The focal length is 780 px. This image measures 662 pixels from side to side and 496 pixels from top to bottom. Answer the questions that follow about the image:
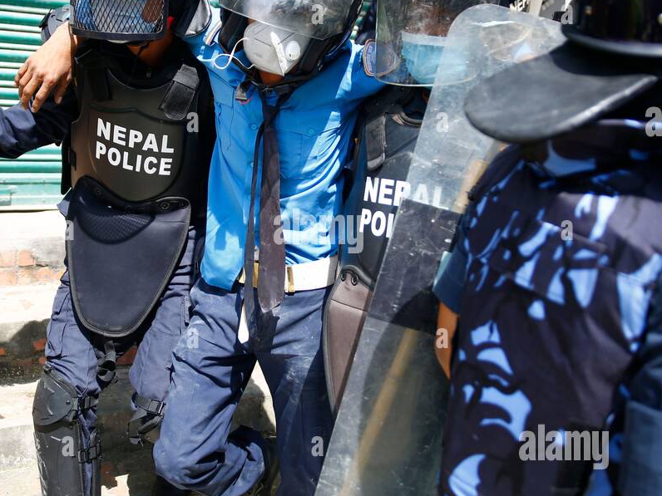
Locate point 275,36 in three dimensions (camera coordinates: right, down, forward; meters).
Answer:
(-0.15, -0.59, 2.17)

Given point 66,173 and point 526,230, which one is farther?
point 66,173

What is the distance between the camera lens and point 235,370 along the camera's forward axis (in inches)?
103

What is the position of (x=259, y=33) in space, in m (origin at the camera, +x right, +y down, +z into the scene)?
(-0.20, -0.60, 2.18)

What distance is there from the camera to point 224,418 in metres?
2.60

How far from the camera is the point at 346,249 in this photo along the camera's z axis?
7.28ft

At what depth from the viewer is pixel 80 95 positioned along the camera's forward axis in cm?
260

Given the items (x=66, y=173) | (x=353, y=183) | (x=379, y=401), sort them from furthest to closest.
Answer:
(x=66, y=173)
(x=353, y=183)
(x=379, y=401)

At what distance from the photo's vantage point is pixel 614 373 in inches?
44.6

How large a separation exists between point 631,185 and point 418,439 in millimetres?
804

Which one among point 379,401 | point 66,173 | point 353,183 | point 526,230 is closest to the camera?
point 526,230

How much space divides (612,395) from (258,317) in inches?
55.7

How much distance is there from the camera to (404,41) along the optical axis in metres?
2.12

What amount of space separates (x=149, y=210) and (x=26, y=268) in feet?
4.51

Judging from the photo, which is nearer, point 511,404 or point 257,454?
point 511,404

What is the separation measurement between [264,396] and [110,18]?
166cm

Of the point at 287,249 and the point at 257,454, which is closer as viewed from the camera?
the point at 287,249

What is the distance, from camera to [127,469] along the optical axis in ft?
9.79

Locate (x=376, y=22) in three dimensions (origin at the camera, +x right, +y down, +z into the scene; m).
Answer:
(0.13, -0.66, 2.29)

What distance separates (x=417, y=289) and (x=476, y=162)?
314mm

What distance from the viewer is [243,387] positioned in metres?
2.68

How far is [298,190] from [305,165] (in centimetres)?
8

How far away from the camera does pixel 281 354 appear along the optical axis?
2.41 metres
